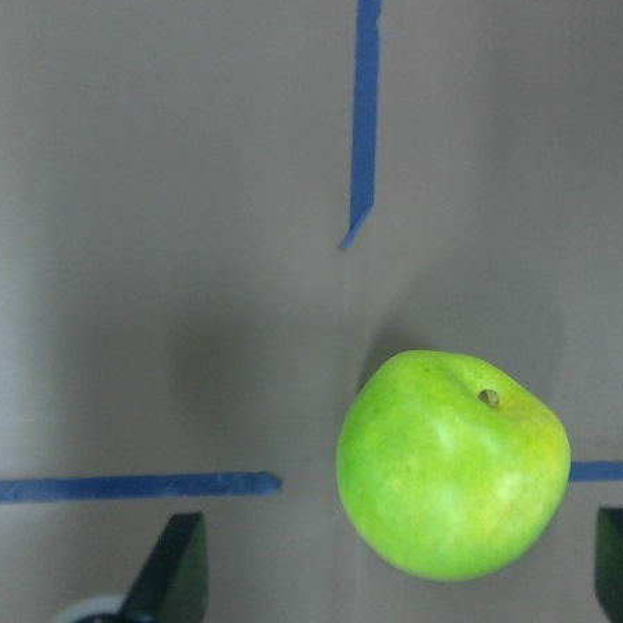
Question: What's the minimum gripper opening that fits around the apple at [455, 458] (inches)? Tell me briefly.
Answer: The apple at [455, 458]: about 3.0 inches.

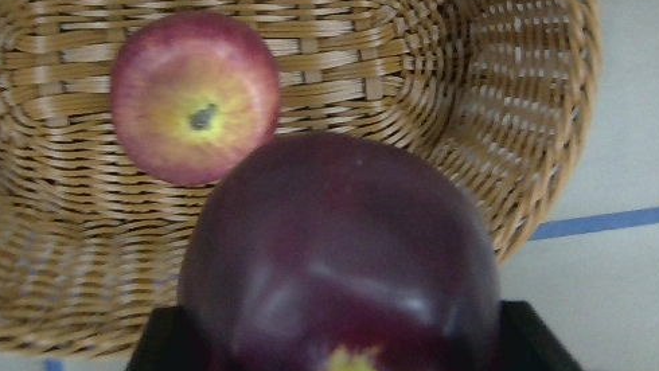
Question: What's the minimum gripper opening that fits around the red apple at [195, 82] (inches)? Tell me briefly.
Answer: The red apple at [195, 82]: about 2.7 inches.

